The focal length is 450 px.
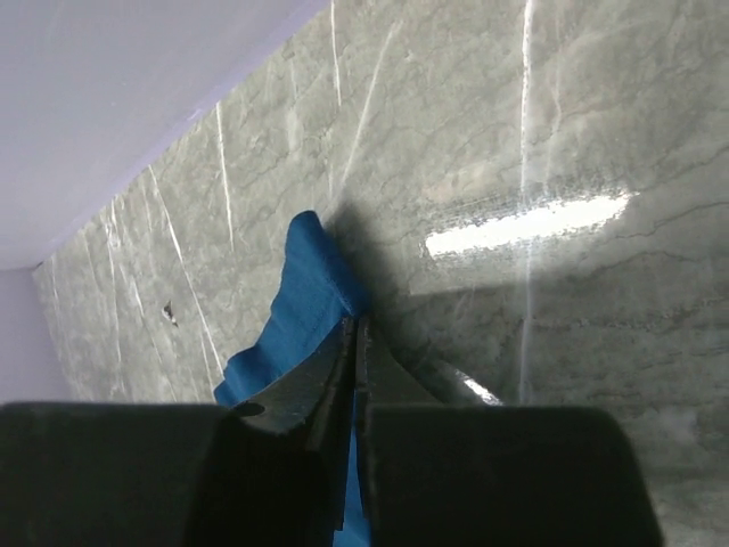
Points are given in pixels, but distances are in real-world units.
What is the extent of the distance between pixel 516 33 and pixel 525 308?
2.61 inches

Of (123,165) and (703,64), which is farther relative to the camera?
(123,165)

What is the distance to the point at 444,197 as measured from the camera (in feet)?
0.415

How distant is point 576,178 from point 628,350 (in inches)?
1.61

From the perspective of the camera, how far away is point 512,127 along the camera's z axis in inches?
4.27

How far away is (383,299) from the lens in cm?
15.2

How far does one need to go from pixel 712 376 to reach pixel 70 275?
550 millimetres

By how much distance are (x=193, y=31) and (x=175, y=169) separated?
10.5 centimetres

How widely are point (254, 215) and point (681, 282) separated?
0.159 meters

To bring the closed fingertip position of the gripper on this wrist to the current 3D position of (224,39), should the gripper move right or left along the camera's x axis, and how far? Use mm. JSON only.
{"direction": "left", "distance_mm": 47}

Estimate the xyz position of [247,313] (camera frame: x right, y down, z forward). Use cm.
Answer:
(-6.2, 2.1, 22.1)

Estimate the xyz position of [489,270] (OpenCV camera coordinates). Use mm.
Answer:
(31, 0, 122)

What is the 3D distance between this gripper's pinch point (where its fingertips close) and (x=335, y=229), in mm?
37

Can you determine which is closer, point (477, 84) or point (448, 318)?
point (477, 84)

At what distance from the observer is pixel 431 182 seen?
12.8 cm

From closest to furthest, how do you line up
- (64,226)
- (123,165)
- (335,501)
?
(335,501) < (123,165) < (64,226)

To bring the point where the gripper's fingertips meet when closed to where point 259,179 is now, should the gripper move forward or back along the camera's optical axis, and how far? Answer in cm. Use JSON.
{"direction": "forward", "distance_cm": 3.8}

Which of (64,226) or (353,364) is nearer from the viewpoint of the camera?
(353,364)

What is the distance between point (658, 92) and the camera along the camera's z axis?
0.087m

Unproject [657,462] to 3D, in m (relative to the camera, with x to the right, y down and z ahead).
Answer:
(0.066, 0.044, 0.102)

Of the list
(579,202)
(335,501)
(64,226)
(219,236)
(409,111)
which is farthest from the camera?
(64,226)

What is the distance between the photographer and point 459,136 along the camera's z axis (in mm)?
119

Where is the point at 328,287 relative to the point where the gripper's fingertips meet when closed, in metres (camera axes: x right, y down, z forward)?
(-0.010, -0.013, 0.002)

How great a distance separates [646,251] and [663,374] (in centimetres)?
2.8

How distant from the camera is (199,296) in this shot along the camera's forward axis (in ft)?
0.840

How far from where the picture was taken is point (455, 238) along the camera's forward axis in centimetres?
12.7

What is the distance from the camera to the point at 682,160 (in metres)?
0.086
